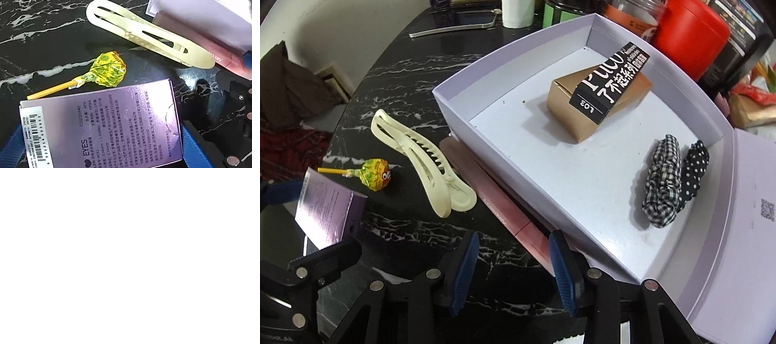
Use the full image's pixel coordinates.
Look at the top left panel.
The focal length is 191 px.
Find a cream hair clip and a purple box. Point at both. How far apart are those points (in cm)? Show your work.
Cream hair clip: pixel (148, 33), depth ≈ 16.3 cm
Purple box: pixel (101, 130), depth ≈ 9.9 cm
Offset across the image ≈ 7.6 cm
Depth offset = 16.3 − 9.9 = 6.4 cm
Distance = √(offset across the image² + depth offset²) = √(7.6² + 6.4²) = 9.9 cm
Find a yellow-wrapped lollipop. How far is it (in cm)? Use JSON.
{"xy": [104, 70], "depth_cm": 13.9}
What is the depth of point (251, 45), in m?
0.147
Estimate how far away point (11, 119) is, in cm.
14.4
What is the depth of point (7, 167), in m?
0.079
